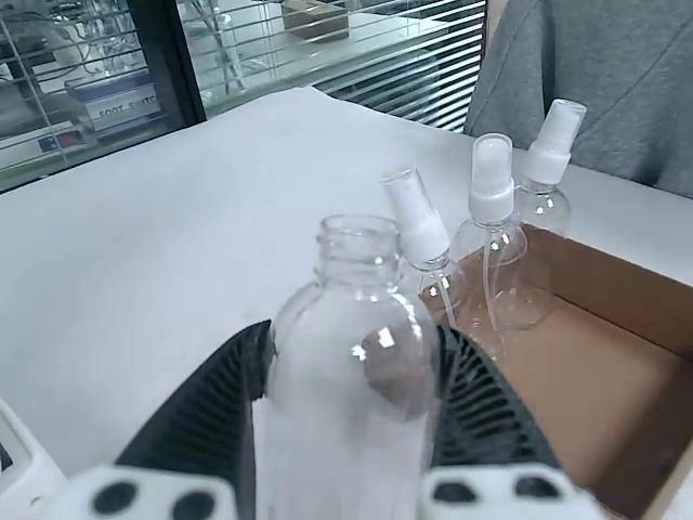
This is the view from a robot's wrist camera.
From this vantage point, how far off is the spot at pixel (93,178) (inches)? 23.8 inches
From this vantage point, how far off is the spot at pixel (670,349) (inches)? 12.3 inches
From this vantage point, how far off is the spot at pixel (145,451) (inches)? 3.2 inches
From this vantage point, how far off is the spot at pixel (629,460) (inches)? 10.2 inches
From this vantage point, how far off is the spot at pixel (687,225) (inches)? 16.5 inches
